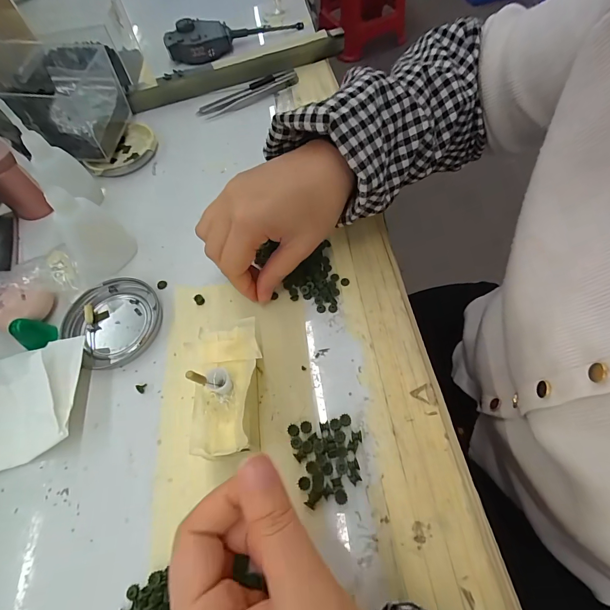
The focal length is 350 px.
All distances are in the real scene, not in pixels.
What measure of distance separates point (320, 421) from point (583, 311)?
0.561ft

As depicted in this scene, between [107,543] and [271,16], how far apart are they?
0.66 m

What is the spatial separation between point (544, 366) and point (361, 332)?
0.12 metres

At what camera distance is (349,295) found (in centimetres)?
28.2

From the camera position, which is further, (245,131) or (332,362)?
(245,131)

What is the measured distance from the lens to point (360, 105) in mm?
221

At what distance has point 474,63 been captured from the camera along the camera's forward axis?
286mm

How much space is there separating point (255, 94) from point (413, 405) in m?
0.40

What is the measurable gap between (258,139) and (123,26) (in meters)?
0.25

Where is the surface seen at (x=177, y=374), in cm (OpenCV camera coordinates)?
(-9.6, 5.3, 26.1)

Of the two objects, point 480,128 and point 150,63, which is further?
point 150,63

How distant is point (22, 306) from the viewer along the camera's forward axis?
28.1 cm

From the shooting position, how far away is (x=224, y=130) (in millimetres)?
399

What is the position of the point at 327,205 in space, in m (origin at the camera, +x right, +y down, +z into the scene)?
(0.015, -0.069, 0.238)

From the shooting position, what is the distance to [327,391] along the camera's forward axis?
24.7 cm

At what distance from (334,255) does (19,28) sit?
55.0cm

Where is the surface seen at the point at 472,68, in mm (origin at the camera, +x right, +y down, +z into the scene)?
(139, -195, 286)

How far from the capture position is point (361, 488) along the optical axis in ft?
0.71

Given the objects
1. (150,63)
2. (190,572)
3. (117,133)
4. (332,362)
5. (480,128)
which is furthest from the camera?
(150,63)

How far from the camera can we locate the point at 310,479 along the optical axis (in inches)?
8.61

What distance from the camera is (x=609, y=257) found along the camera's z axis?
188 millimetres

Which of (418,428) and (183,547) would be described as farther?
(418,428)

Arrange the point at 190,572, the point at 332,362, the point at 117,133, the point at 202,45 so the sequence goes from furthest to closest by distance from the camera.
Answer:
the point at 202,45 → the point at 117,133 → the point at 332,362 → the point at 190,572
